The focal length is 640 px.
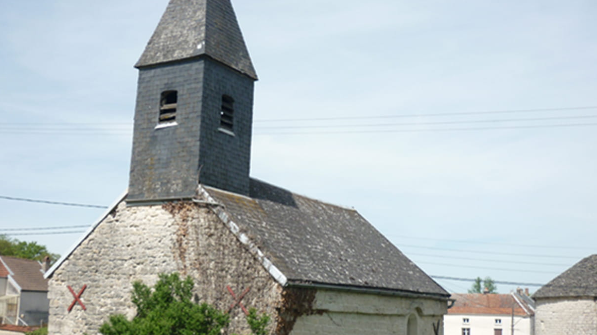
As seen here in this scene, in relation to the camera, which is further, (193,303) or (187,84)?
(187,84)

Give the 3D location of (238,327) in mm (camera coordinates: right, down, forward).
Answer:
(-1263, 3391, 13480)

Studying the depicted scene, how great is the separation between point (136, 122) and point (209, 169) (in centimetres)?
262

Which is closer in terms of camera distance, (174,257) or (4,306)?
(174,257)

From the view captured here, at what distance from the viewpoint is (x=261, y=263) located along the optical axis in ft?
44.7

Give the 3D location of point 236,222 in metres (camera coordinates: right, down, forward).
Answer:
(-1.39, 1.24, 14.46)

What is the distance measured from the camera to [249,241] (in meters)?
13.9

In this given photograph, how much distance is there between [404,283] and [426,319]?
1778mm

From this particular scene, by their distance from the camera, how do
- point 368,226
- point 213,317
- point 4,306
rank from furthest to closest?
point 4,306 > point 368,226 > point 213,317

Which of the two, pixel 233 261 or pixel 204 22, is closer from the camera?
pixel 233 261

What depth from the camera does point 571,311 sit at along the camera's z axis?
28.4 meters

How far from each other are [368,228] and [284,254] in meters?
8.42

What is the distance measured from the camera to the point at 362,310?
1577cm

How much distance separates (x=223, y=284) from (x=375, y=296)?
14.4 ft

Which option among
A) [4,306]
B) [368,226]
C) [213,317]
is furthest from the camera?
[4,306]

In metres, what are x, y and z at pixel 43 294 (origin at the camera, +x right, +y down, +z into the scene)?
(-18.79, 9.38, 46.77)

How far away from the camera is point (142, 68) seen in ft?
56.1

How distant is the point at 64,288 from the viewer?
53.9 feet

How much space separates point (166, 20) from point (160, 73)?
188cm

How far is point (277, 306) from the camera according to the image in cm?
1321

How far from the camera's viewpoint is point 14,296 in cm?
4543

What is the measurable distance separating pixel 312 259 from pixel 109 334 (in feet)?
16.1

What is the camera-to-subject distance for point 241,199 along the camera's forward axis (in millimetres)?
16349
